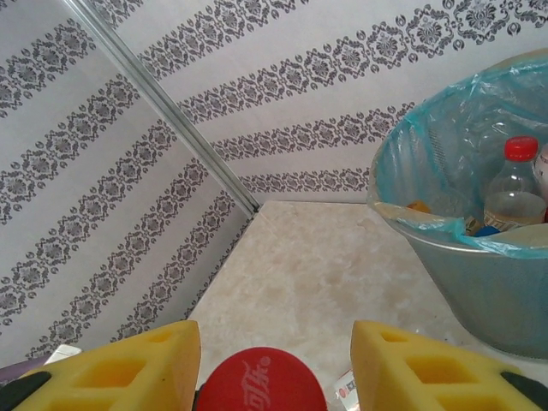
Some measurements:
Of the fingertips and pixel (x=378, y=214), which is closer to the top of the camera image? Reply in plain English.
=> Pixel (x=378, y=214) is nearer the top of the camera image than the fingertips.
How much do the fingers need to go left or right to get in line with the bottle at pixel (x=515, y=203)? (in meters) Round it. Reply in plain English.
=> The lateral offset of the bottle at pixel (x=515, y=203) from the gripper fingertips is 0.29 metres right.
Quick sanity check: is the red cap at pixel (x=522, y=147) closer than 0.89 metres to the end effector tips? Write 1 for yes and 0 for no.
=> 1
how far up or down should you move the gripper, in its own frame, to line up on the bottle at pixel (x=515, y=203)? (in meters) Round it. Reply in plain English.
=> The TCP, moving up or down in the end effector's frame to center on the bottle at pixel (x=515, y=203), needs to go 0.10 metres down.
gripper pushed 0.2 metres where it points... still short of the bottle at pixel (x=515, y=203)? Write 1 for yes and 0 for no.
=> 1
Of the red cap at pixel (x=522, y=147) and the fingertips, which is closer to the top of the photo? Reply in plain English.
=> The red cap at pixel (x=522, y=147) is nearer the top of the photo than the fingertips.
